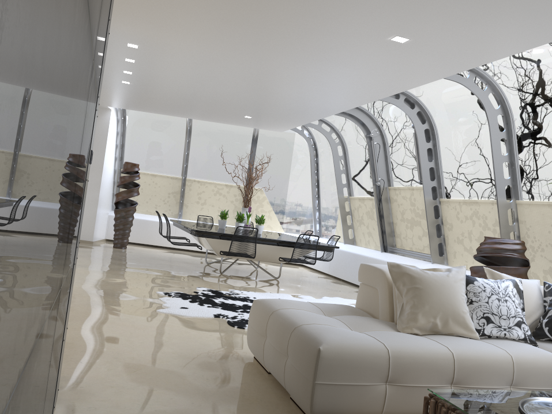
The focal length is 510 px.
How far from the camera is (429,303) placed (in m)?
3.55

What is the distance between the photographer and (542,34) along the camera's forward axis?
4167mm

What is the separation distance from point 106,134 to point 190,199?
2528 millimetres

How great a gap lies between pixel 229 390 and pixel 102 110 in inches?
353

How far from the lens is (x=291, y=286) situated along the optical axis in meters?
8.47

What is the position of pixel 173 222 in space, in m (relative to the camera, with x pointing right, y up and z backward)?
(-1.96, -0.29, -9.81)

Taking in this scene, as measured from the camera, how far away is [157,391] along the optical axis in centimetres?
310

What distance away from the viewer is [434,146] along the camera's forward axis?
7.86 metres

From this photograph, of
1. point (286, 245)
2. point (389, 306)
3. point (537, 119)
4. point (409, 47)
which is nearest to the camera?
point (389, 306)

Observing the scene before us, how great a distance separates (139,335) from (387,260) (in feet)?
17.6

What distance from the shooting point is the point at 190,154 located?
12.1 meters

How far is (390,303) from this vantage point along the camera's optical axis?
3.90 metres

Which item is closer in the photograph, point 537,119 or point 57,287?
point 57,287

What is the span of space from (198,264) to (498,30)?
23.1ft

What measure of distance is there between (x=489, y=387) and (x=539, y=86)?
395cm

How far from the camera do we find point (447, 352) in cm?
316

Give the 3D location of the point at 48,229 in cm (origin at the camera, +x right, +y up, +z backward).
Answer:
(-45, -5, -102)

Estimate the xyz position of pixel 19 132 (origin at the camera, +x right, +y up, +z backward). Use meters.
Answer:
(-0.28, 0.08, -0.56)

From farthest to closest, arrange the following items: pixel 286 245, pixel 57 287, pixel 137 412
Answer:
pixel 286 245 > pixel 137 412 > pixel 57 287

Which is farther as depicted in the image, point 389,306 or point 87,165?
point 389,306

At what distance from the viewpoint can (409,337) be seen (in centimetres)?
329

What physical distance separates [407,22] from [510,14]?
79 cm

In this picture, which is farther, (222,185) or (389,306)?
(222,185)
